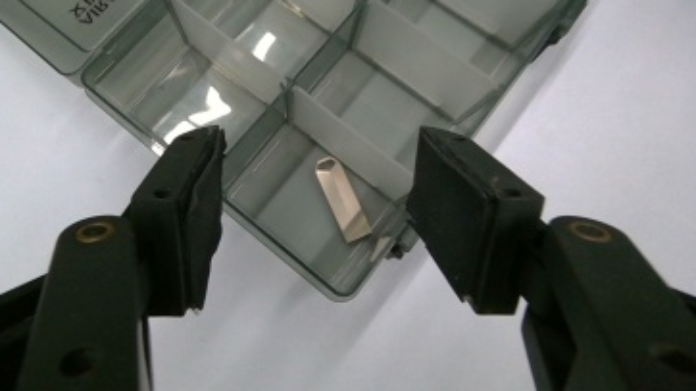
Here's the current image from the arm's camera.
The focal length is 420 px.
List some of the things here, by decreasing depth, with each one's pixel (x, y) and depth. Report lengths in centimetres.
1. small metal piece: [339, 191]; 18.5 cm
2. small metal piece: [95, 232]; 8.3 cm
3. small metal piece: [591, 232]; 8.0 cm

